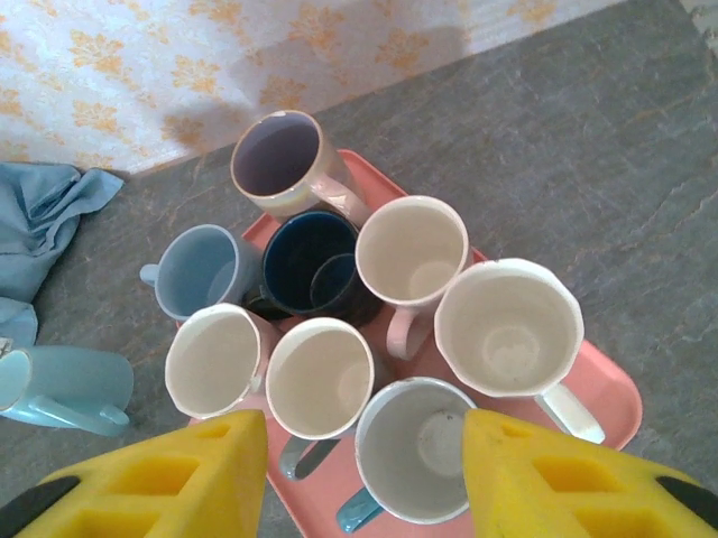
Prompt: From the camera's view, does the pink tray at column 601, row 386 sit to the right or to the left of the white mug at column 220, row 350?
Response: right

Prompt: Which side of the image would the pale mug at column 287, row 167 move toward on its way to the pink tray at column 601, row 386, the left or the right?
Response: right

Prompt: When the pink tray at column 601, row 386 is moved to the pale mug at column 287, row 167, is the motion up or down in the image?
Response: up

Prompt: To head to the pale mug at column 287, row 167, should the white mug at column 220, row 350 move down or up in the image?
Response: up

